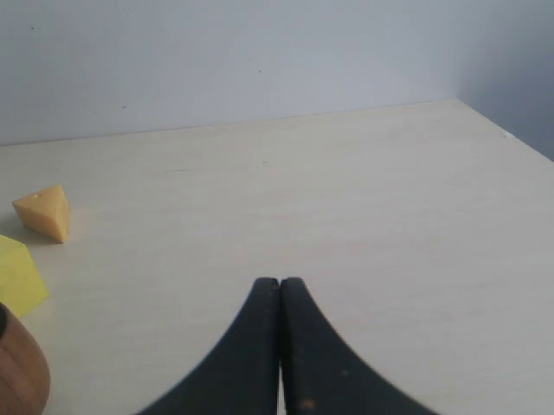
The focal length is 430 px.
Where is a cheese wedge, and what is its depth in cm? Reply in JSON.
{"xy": [43, 212], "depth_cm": 41.6}
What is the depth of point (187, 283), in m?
0.372
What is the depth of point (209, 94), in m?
0.653
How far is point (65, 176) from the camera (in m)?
0.556
